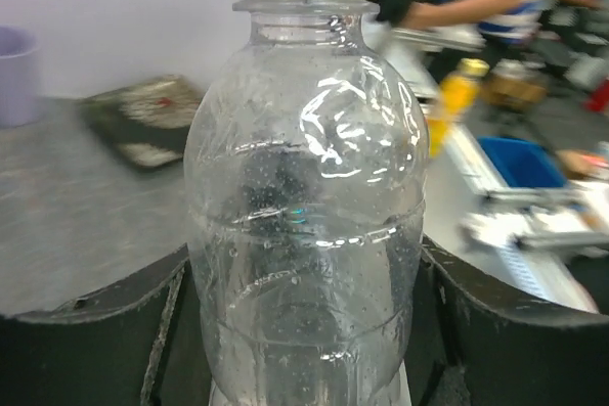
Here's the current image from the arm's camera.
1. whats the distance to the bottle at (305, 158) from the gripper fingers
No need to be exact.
8 cm
